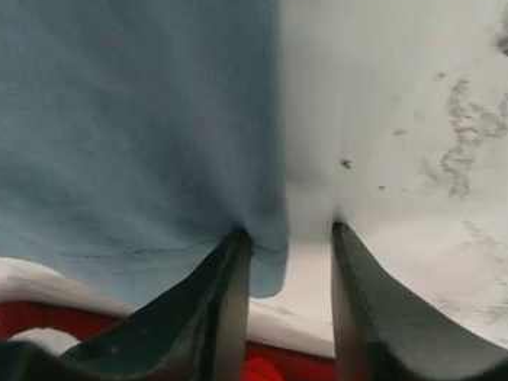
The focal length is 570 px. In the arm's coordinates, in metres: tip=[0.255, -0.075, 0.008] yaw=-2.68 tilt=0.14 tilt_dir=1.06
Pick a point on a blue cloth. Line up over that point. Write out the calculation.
Blue cloth: pixel (51, 2)
Spot straight below the gripper: (287, 236)
Gap right in the picture ≈ -0.033 m
Gap up in the picture ≈ 0.078 m
Picture right, in the arm's axes = (cos(yaw), sin(yaw)) = (cos(-2.68), sin(-2.68)) = (-0.895, -0.445)
Picture up, in the arm's axes = (-sin(yaw), cos(yaw)) = (0.445, -0.895)
Move = gap right × picture right + gap up × picture up = -0.033 × (-0.895, -0.445) + 0.078 × (0.445, -0.895) = (0.064, -0.055) m
Target = tip + move = (0.255, -0.075) + (0.064, -0.055) = (0.319, -0.130) m
Length of the move = √(0.064² + (-0.055)²) = 0.084 m
Lined up before moving (within 0.02 m)? 0.084 ≥ 0.02, so no
